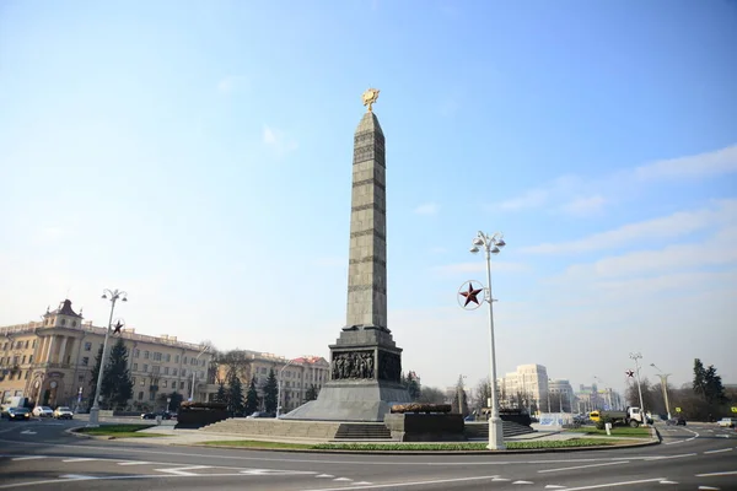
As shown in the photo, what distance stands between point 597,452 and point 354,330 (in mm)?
15091

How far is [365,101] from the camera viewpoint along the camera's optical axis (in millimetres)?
36406

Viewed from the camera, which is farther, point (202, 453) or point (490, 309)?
point (490, 309)

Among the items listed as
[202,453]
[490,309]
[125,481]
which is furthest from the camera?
[490,309]

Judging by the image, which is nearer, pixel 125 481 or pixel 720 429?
pixel 125 481

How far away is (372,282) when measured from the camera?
100 feet

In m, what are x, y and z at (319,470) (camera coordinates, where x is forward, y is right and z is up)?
(11.98, -1.22, -5.67)

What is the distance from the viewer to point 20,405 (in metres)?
46.5

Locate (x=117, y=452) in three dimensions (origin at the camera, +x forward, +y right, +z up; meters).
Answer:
(16.19, -8.53, -7.03)

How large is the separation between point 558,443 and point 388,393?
32.9 ft

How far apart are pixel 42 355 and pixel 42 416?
2971cm

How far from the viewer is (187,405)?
104 ft

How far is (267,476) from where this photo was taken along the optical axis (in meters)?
10.6

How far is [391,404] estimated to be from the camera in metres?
27.0

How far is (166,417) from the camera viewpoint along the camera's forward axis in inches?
2245

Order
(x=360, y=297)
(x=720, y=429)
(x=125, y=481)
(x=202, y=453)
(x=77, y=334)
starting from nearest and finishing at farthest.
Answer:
(x=125, y=481) < (x=202, y=453) < (x=360, y=297) < (x=720, y=429) < (x=77, y=334)

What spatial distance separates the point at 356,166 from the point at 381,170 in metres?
1.81

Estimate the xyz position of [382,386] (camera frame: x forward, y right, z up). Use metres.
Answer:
(27.73, 0.82, -8.19)

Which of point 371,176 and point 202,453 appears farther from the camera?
point 371,176

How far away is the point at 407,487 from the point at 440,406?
14.6 m

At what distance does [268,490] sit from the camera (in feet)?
28.5

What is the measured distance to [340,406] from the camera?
2733 cm

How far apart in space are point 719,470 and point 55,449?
20602mm
